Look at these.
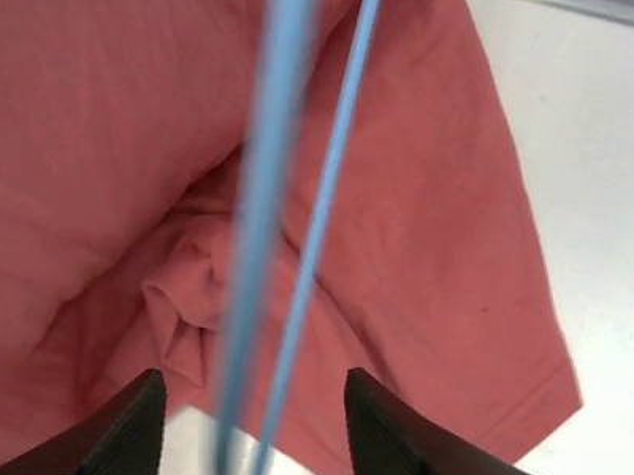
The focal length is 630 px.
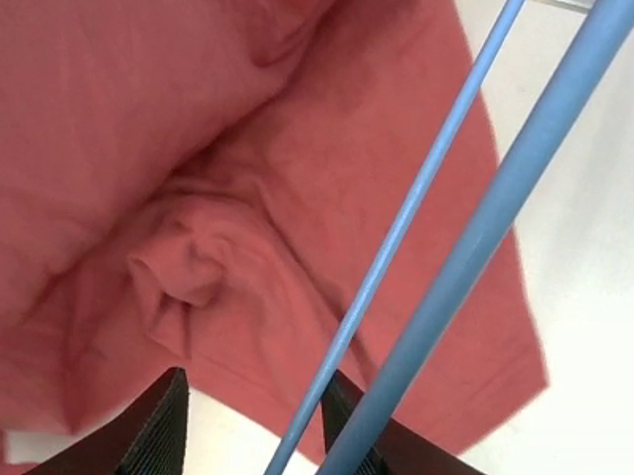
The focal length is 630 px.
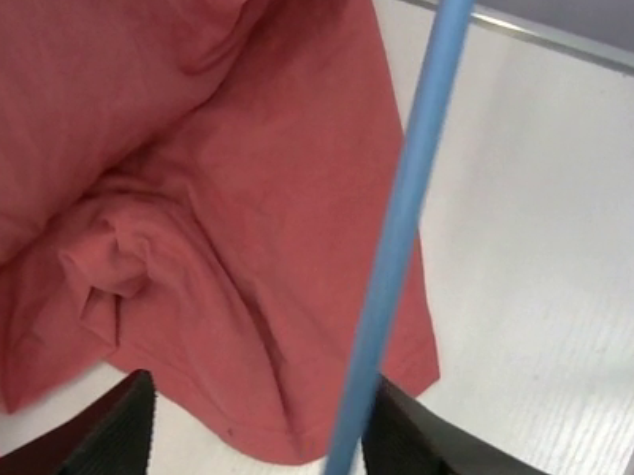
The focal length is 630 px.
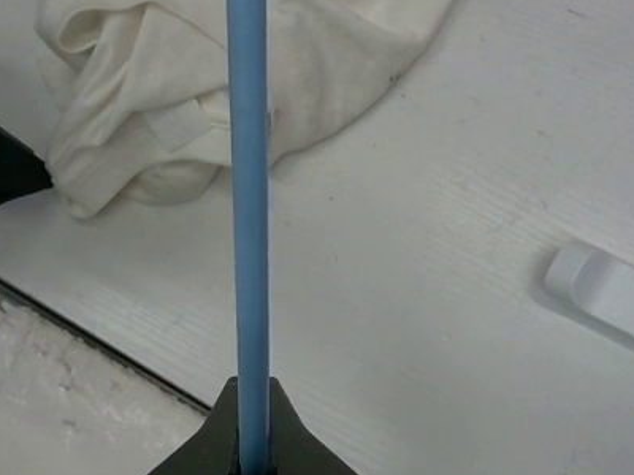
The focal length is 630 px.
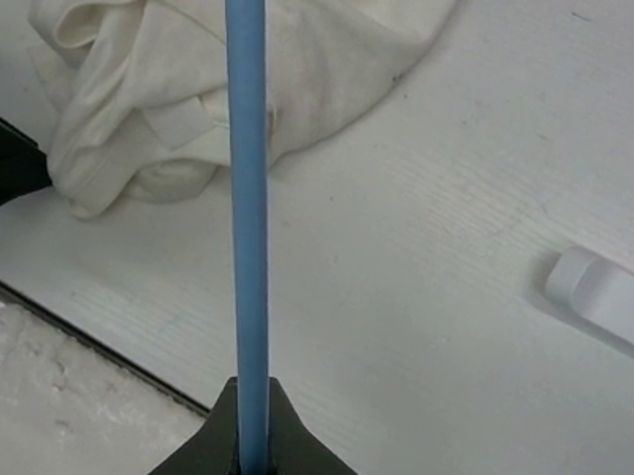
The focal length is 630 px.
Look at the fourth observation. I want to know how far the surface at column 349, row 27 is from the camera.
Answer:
34.9 centimeters
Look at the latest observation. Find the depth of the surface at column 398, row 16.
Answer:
34.6 centimeters
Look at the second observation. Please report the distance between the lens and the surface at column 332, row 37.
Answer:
42.2 centimeters
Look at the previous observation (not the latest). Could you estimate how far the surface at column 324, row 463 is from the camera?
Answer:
8.9 centimeters
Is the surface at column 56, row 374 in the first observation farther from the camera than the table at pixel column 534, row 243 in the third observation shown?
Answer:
No
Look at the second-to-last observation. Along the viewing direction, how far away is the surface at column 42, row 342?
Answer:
35.4 centimeters
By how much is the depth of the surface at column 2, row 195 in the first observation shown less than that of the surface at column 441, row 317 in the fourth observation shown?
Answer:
12.3 centimeters
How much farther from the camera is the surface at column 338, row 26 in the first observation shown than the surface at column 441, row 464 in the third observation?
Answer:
32.2 centimeters
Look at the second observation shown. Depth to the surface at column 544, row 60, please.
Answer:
42.0 centimeters
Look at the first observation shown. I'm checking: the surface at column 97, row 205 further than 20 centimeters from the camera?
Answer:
Yes
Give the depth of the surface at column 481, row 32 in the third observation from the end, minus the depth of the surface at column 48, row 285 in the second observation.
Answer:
11.4 centimeters
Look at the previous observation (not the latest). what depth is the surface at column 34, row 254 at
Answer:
36.7 centimeters
